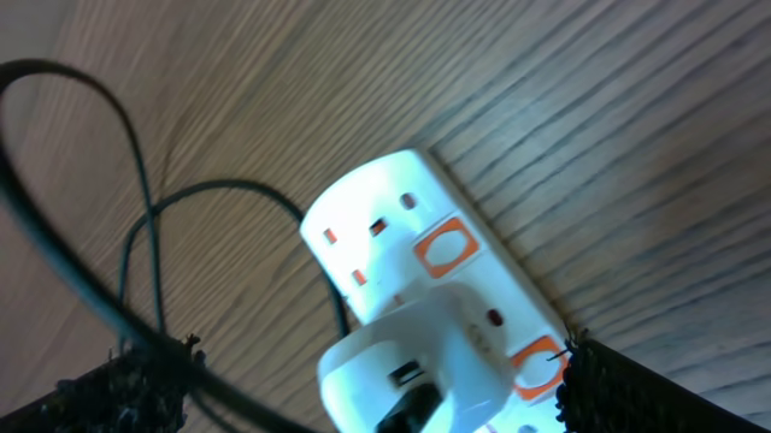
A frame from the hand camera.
Prompt: Measured only along the gripper's pointing direction, how far away from the fingertips is the small white rectangular power strip (mm)?
Response: roughly 66 mm

Prompt: Determine whether the gripper is lined up with the small white rectangular power strip to a tolerance of 20 mm.
Response: yes

